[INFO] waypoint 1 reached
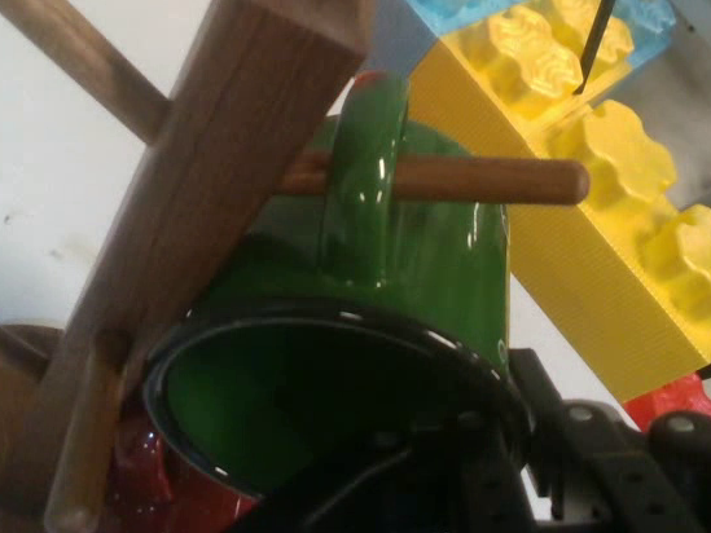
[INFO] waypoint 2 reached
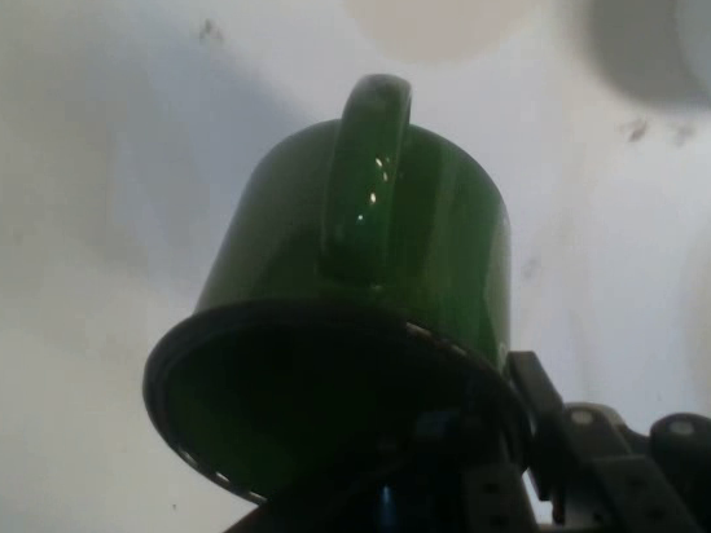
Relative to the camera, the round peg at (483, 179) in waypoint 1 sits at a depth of 5.8 in.
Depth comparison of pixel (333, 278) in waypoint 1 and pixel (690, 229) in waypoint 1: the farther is pixel (690, 229) in waypoint 1.
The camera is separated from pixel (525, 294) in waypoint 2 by 14.8 in.
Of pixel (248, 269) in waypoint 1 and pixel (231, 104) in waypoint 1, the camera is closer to pixel (231, 104) in waypoint 1.
